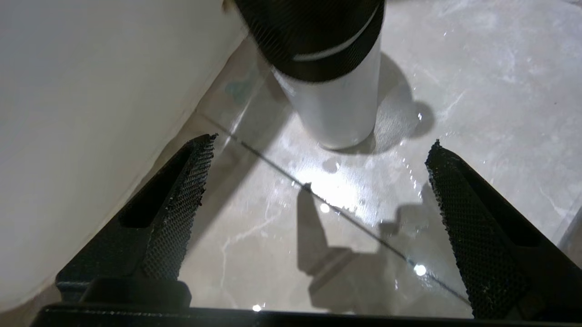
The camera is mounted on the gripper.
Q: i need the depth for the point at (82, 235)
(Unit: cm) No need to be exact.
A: about 29 centimetres
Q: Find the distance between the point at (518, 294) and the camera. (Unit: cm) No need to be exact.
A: about 7 centimetres
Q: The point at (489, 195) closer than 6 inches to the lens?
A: yes
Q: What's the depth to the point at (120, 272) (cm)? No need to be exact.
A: about 6 centimetres
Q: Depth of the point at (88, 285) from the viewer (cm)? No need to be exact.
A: about 6 centimetres
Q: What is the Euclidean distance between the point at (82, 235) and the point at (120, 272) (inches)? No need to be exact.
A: about 12 inches
